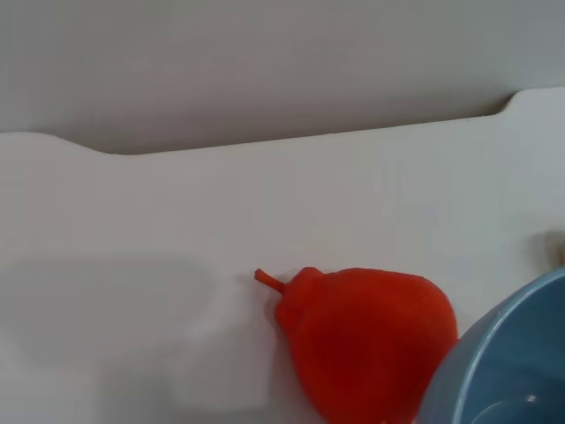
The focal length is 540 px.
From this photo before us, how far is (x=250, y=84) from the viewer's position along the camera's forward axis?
338 millimetres

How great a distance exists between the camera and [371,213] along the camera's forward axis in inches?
13.73

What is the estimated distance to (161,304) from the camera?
275mm

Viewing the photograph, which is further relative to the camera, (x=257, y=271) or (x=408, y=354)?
(x=257, y=271)

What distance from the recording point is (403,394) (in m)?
0.233

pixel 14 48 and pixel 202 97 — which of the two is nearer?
pixel 14 48

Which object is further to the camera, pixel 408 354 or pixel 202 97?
pixel 202 97

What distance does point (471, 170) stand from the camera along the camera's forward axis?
0.400m

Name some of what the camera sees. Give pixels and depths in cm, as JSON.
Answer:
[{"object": "red pepper", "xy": [366, 340], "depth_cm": 23.8}]

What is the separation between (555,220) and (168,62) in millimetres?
297

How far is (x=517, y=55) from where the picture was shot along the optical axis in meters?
0.422

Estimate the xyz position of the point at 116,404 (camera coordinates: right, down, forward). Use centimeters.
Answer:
(-7.2, 8.6, 24.5)

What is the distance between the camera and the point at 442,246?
35.2cm

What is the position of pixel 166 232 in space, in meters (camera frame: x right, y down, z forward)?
(-0.061, 0.010, 0.297)

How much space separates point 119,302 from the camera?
269 mm

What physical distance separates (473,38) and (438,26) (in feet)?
0.133

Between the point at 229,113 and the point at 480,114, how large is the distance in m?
0.248

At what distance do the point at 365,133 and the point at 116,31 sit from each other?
18.9 centimetres
